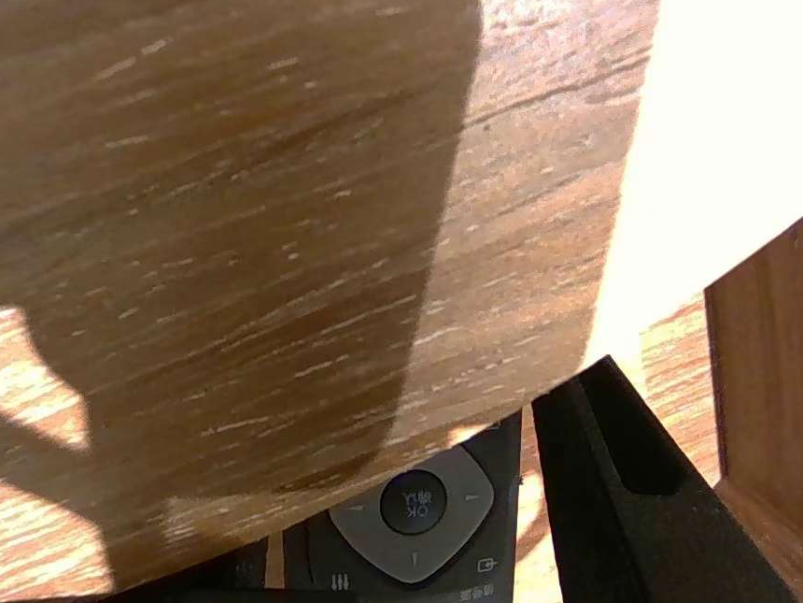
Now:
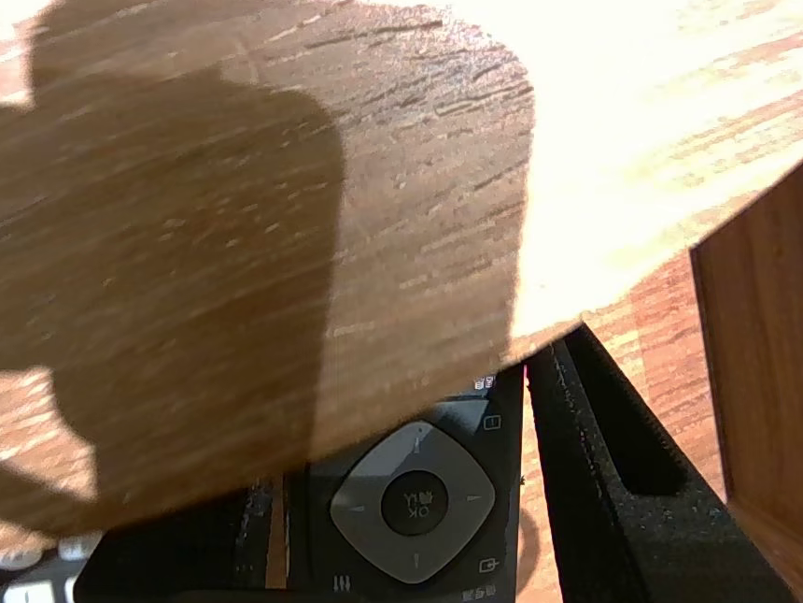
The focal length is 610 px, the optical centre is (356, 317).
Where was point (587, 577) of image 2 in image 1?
on the gripper
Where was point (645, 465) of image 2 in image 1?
on the gripper
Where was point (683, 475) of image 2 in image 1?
on the gripper
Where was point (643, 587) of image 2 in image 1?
on the gripper
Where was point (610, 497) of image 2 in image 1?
on the gripper
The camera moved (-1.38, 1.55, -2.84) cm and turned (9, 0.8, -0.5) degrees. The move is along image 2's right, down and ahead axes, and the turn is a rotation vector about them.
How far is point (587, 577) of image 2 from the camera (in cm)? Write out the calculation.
Match in image 1: it moves with the camera, so can't triangulate
Depth ≈ 6.8 cm
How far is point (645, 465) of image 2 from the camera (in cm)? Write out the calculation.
Match in image 1: it moves with the camera, so can't triangulate
Depth ≈ 6.9 cm
